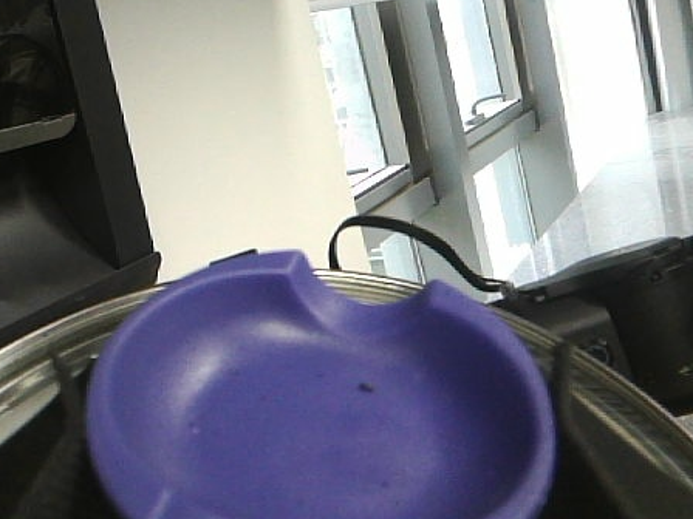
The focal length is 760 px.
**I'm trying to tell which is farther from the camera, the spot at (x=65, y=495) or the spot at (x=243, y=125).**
the spot at (x=243, y=125)

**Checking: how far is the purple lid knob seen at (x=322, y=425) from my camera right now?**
107 millimetres

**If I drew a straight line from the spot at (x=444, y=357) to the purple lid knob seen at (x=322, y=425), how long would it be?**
21 millimetres

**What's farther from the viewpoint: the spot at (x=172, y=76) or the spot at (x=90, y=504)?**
the spot at (x=172, y=76)

